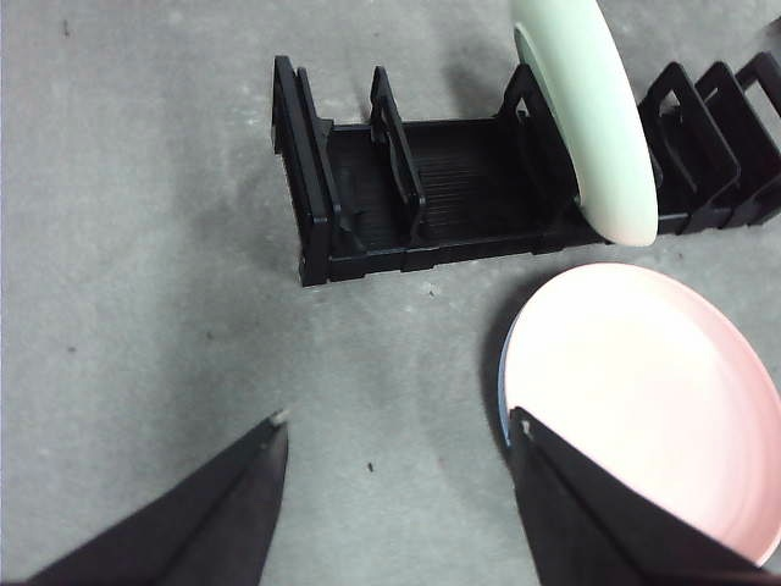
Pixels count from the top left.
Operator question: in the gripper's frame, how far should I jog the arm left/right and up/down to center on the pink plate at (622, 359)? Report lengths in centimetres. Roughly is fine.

You'd move 15 cm right and 11 cm down.

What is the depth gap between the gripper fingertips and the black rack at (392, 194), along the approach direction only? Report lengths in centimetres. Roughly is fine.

About 29 cm, forward only.

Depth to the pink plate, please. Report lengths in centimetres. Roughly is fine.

Maybe 39 cm.

